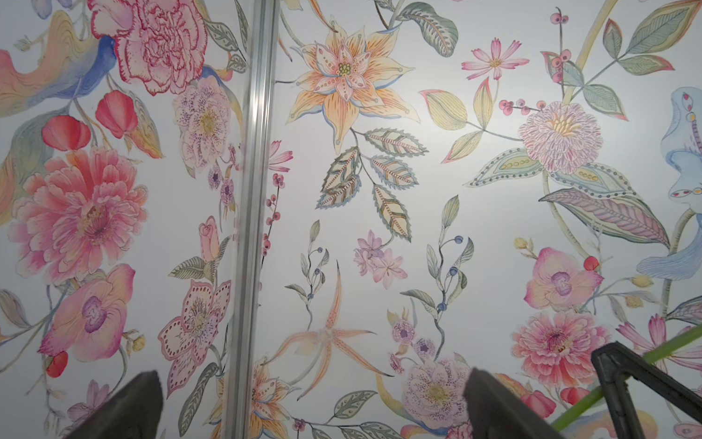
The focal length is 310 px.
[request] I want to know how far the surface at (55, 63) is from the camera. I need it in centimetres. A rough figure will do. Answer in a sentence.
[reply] From where the picture was taken, the surface at (55, 63) is about 24 cm away.
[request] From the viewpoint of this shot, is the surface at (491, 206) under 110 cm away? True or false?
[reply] true
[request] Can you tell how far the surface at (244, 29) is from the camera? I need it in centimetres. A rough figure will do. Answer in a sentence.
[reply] The camera is separated from the surface at (244, 29) by 51 cm.
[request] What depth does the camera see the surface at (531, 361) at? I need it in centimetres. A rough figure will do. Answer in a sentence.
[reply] From where the picture was taken, the surface at (531, 361) is about 51 cm away.
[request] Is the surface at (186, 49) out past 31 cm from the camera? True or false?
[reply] true
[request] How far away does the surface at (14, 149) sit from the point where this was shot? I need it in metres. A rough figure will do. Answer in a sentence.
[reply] In this image, the depth of the surface at (14, 149) is roughly 0.22 m.
